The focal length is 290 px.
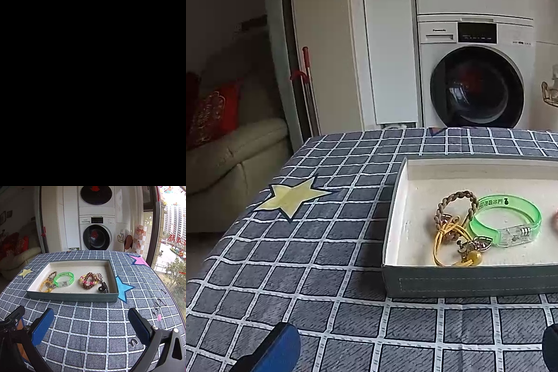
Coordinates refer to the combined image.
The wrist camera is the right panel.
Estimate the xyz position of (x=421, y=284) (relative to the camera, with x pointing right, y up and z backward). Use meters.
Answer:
(0.037, -0.075, -0.210)

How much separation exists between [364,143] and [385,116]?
3.582ft

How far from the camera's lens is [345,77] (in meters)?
1.217

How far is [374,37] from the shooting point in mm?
1403

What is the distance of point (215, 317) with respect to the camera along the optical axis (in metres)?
0.232

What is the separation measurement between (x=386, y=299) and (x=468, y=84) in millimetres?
1335

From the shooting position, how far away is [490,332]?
6.93 inches

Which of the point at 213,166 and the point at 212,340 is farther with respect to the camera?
the point at 213,166

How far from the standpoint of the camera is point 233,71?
1.612 metres

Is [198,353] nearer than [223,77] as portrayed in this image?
Yes

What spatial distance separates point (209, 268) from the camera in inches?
11.68

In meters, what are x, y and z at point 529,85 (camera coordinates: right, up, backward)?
(0.786, 0.564, -1.306)

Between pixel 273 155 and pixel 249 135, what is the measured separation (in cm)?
19.1

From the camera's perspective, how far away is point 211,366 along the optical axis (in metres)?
0.183

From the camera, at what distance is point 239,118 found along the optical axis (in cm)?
153.4

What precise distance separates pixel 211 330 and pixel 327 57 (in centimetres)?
118.7

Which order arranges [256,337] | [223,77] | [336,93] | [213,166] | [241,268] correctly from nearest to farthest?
[256,337] < [241,268] < [213,166] < [336,93] < [223,77]
